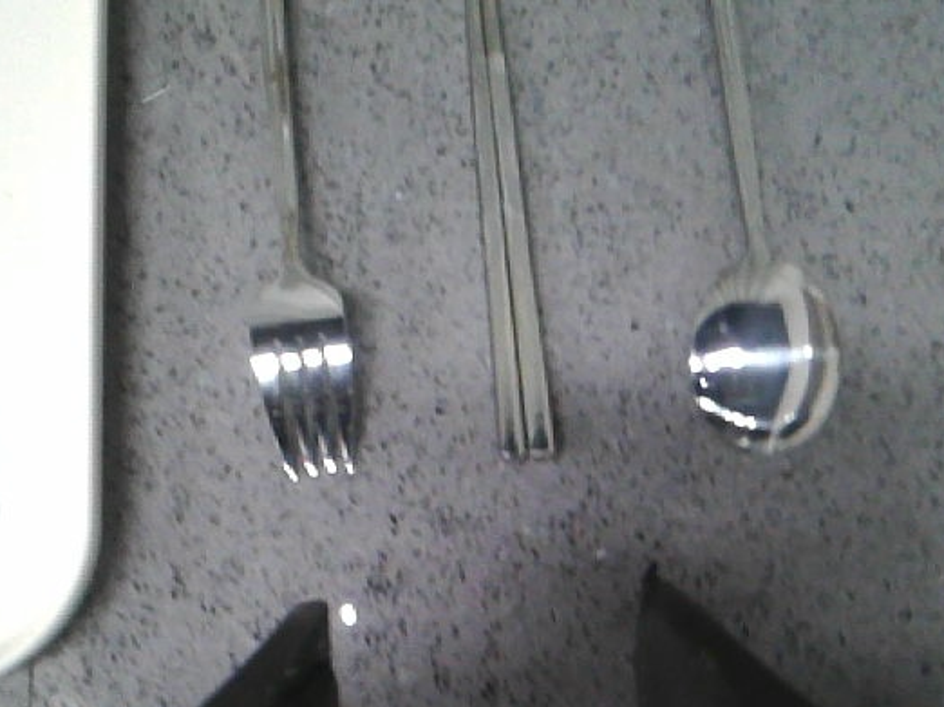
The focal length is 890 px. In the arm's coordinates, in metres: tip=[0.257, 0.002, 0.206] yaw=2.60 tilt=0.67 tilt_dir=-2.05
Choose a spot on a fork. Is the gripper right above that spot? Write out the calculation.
Fork: at (301, 342)
Going straight down, the gripper lands at: (510, 674)
Error right in the picture ≈ -0.049 m
Error up in the picture ≈ 0.079 m
Picture right, in the arm's axes = (cos(yaw), sin(yaw)) = (cos(2.60), sin(2.60)) = (-0.857, 0.516)
Picture up, in the arm's axes = (-sin(yaw), cos(yaw)) = (-0.516, -0.857)
Move = error right × picture right + error up × picture up = -0.049 × (-0.857, 0.516) + 0.079 × (-0.516, -0.857) = (0.001, -0.093) m
New position = tip + move = (0.257, 0.002) + (0.001, -0.093) = (0.258, -0.091) m
Length of the move = √(0.001² + (-0.093)²) = 0.093 m
Lined up (within 0.02 m)? 0.093 ≥ 0.02, so no
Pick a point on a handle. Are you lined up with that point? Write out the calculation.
Handle: at (735, 85)
Going straight down, the gripper lands at: (510, 674)
Error right in the picture ≈ 0.067 m
Error up in the picture ≈ 0.157 m
Picture right, in the arm's axes = (cos(yaw), sin(yaw)) = (cos(2.60), sin(2.60)) = (-0.857, 0.516)
Picture up, in the arm's axes = (-sin(yaw), cos(yaw)) = (-0.516, -0.857)
Move = error right × picture right + error up × picture up = 0.067 × (-0.857, 0.516) + 0.157 × (-0.516, -0.857) = (-0.138, -0.100) m
New position = tip + move = (0.257, 0.002) + (-0.138, -0.100) = (0.119, -0.098) m
Length of the move = √((-0.138)² + (-0.100)²) = 0.170 m
Lined up (within 0.02 m)? 0.170 ≥ 0.02, so no
